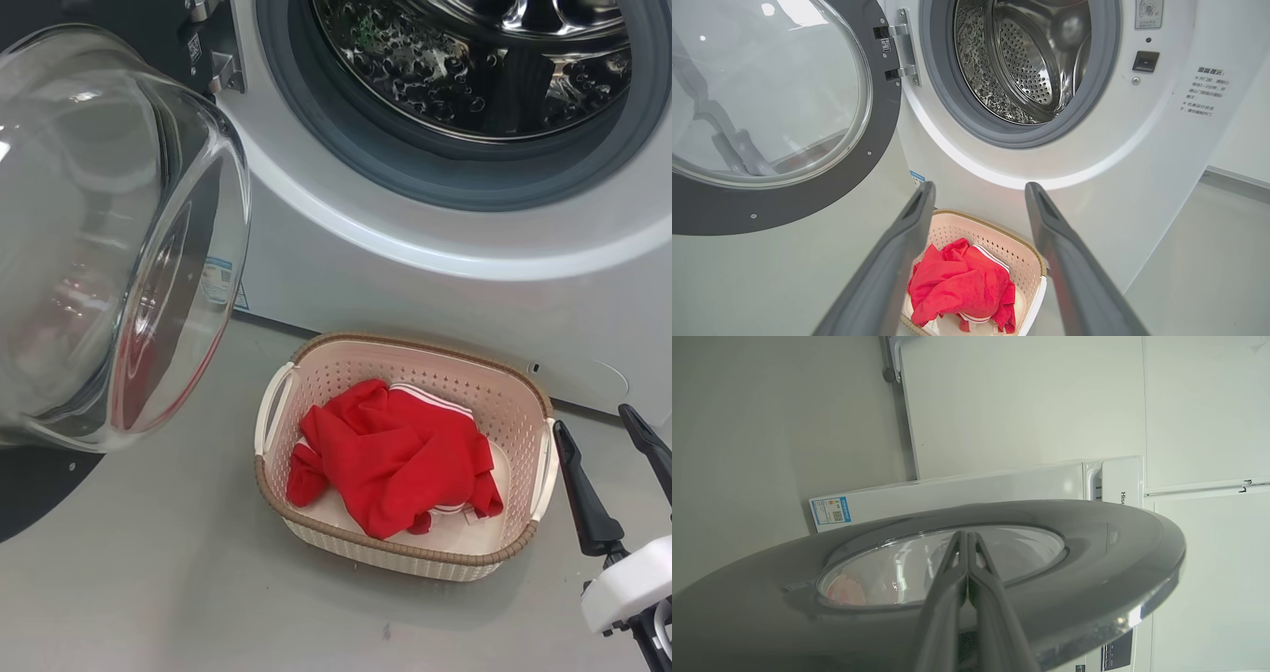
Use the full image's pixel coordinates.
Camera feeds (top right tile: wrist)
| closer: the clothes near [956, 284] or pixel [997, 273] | the clothes near [956, 284] |
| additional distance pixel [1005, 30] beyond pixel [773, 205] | 31.0 centimeters |
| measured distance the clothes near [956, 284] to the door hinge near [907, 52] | 41.2 centimeters |
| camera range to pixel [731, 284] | 52.6 centimeters |
